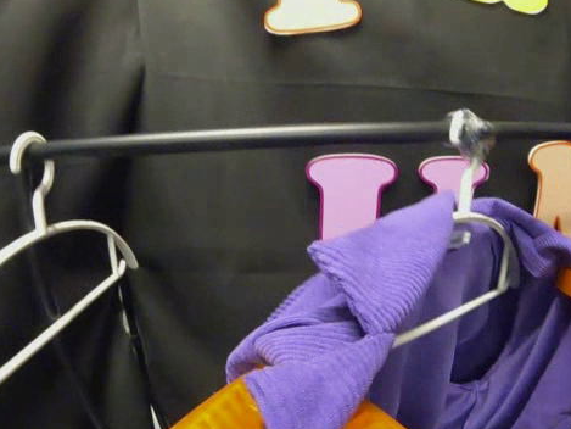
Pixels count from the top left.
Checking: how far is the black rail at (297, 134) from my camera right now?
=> Approximately 262 mm
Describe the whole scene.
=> A dark rod runs across the view in front of a black fabric backdrop, with white hangers hooked on it. A purple ribbed garment hangs partly off the hanger on the right, and orange pieces show at the bottom and right edge. Colorful cut-out shapes in pink, orange and green are on the backdrop.
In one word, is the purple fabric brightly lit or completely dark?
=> Bright
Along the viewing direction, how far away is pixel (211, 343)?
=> Approximately 663 mm
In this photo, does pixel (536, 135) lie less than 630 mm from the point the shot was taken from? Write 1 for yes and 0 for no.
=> 1
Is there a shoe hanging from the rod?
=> No, there is no shoe hanging from the rod.
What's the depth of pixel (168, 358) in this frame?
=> Approximately 673 mm
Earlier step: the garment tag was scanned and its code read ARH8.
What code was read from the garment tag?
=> The code read from the garment tag was ARH8.
